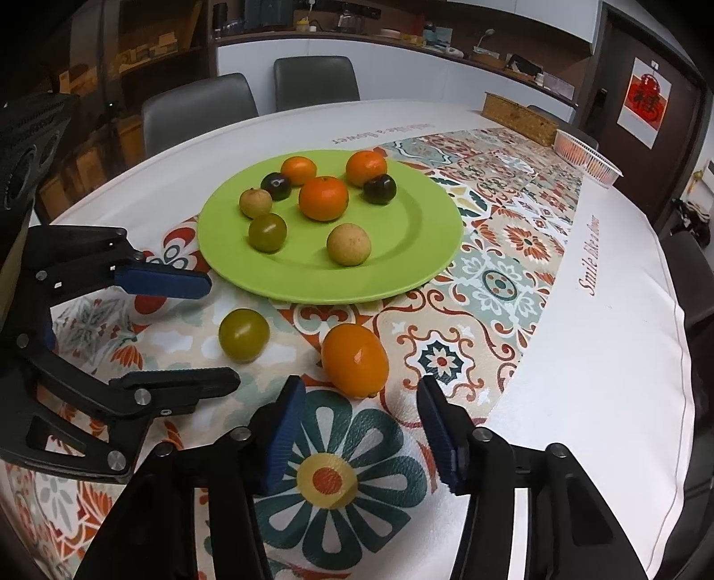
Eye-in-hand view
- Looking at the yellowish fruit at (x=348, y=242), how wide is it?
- approx. 2.8 cm
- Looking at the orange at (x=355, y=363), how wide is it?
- approx. 2.9 cm
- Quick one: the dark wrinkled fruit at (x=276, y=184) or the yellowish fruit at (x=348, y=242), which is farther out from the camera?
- the dark wrinkled fruit
